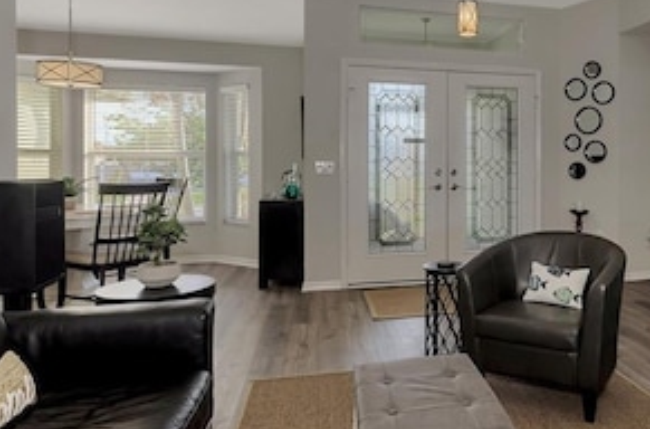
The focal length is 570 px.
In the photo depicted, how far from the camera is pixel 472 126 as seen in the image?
536 centimetres

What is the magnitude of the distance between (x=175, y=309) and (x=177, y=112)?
16.9ft

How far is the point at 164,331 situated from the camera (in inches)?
92.3

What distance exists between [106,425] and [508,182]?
4.32 m

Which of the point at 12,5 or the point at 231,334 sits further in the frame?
the point at 231,334

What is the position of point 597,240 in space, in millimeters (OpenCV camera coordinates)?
(1471, 148, 2878)

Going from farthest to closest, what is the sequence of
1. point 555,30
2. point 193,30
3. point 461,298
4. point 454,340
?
point 193,30 → point 555,30 → point 454,340 → point 461,298

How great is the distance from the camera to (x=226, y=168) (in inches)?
282

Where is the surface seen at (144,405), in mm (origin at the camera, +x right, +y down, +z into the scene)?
(-530, 593, 2121)

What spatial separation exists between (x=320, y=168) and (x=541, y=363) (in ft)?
10.00

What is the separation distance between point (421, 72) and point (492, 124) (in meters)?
0.88

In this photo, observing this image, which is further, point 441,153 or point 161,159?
point 161,159

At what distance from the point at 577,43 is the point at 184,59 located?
4216 mm

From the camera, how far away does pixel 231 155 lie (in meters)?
7.12

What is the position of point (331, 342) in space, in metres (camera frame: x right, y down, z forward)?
(0.10, 0.82, 3.95)

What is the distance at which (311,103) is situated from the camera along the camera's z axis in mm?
5153

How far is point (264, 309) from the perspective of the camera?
16.2 ft

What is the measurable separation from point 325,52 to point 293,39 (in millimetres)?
1543

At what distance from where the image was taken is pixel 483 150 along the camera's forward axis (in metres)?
5.41

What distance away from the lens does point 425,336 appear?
3.70 metres

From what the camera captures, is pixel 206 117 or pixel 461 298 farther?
pixel 206 117

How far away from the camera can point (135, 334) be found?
234cm

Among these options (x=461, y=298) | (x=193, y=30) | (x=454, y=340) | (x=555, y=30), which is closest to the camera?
(x=461, y=298)
